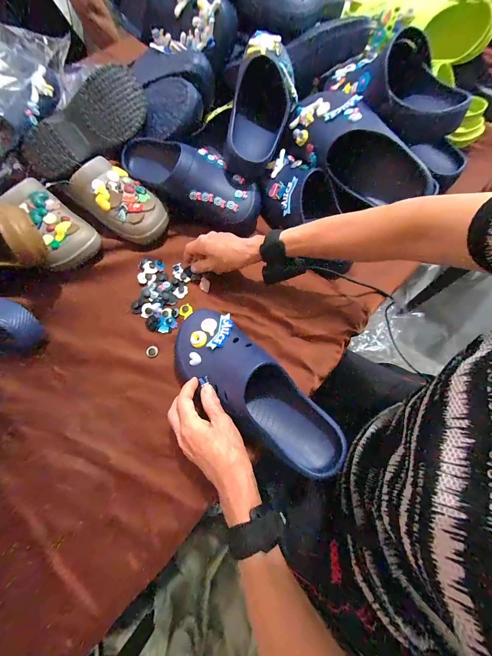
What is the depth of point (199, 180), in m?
0.448
